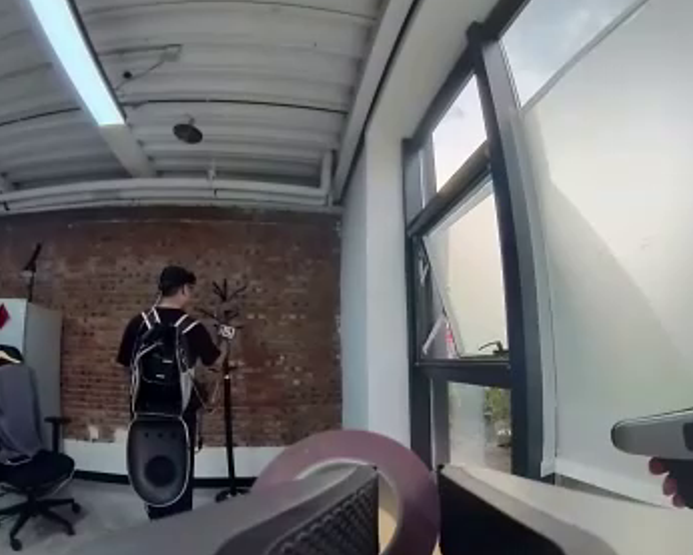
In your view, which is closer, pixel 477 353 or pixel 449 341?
pixel 477 353

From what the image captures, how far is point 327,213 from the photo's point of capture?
313.2 cm

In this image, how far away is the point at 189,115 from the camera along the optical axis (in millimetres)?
2168

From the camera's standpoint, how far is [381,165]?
1990 millimetres

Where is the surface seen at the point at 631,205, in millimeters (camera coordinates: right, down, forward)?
(687, -205, 541)

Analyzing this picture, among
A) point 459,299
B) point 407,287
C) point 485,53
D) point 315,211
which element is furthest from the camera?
point 315,211

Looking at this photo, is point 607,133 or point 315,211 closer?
point 607,133

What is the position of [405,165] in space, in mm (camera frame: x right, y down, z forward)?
(386, -779, 2008)

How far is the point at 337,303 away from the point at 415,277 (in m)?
1.270

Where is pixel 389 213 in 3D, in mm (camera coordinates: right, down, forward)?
(267, -413, 1906)

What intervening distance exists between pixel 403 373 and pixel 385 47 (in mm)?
1845

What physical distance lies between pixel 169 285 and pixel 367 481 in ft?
6.242

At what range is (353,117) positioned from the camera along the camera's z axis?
2.044 meters

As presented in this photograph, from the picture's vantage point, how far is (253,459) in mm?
2417

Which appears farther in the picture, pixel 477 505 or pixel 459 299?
pixel 459 299

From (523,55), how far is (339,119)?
1556 millimetres

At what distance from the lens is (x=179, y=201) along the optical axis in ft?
9.142

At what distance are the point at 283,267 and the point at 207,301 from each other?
0.761 m

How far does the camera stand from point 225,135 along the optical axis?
2.492 metres

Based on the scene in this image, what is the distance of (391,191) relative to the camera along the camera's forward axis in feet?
6.399

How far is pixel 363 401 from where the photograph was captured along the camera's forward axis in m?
1.712

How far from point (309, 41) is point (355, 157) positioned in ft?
3.255

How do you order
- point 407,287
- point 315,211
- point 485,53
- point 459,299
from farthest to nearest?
point 315,211, point 407,287, point 459,299, point 485,53
